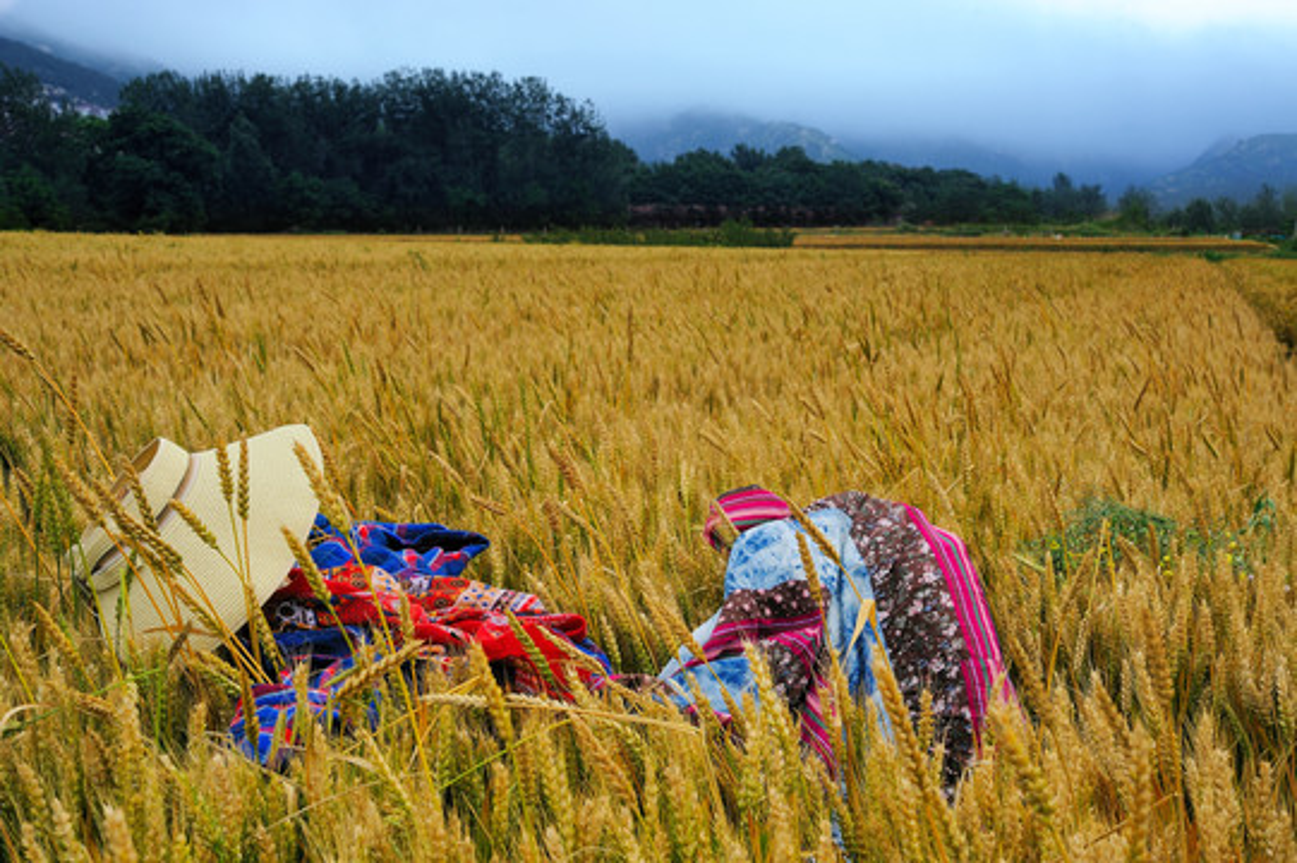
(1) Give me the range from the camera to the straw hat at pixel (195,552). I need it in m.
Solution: I'd say 1.513m.
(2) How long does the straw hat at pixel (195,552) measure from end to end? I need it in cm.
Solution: Somewhere around 42.0cm.
